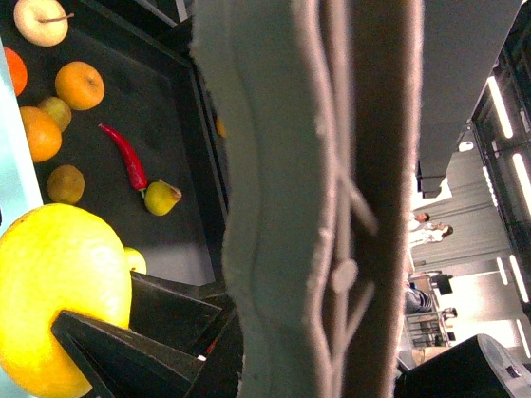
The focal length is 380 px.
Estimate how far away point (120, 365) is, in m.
0.106
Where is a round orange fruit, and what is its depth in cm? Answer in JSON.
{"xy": [44, 137], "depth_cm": 53.9}
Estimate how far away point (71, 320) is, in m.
0.117
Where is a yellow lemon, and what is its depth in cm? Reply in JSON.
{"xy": [59, 260], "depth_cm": 12.7}
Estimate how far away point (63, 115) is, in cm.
61.3
